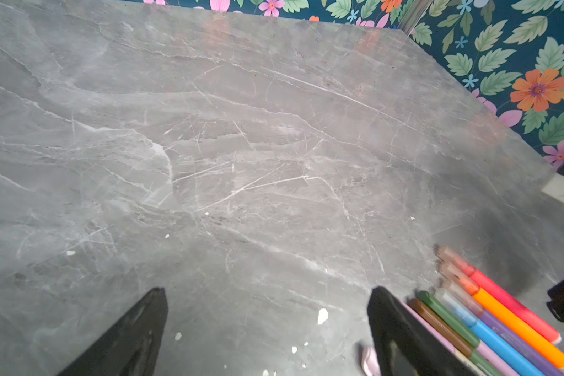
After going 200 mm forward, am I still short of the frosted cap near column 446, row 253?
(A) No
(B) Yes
A
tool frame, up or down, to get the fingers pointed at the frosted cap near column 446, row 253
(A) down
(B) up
A
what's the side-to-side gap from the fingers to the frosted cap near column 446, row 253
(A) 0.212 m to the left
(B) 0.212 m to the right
B
